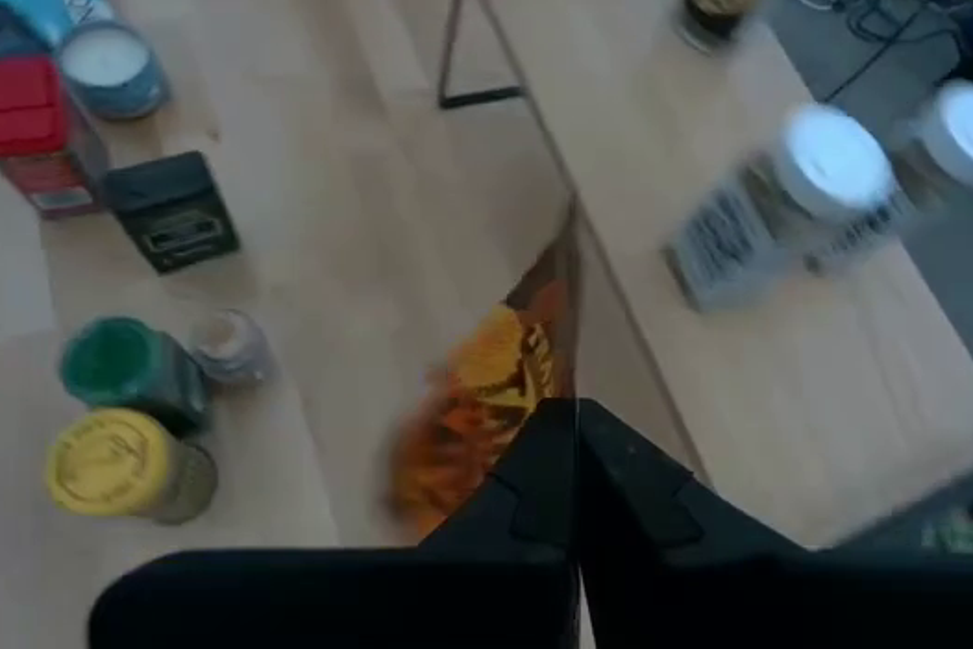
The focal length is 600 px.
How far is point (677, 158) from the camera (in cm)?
38.0
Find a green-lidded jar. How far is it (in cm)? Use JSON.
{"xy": [126, 368], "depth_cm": 29.0}
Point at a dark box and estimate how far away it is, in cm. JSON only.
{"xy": [167, 206], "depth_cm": 35.4}
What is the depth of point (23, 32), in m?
0.449
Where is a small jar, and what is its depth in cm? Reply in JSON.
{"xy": [123, 470], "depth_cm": 27.3}
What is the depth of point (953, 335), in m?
0.374
